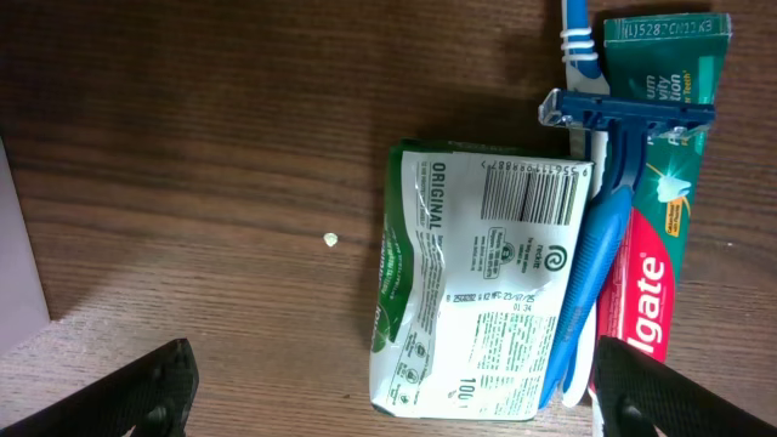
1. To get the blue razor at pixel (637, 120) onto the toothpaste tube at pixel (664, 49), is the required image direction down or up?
up
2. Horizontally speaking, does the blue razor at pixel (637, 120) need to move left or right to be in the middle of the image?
left
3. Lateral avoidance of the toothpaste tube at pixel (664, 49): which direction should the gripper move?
left
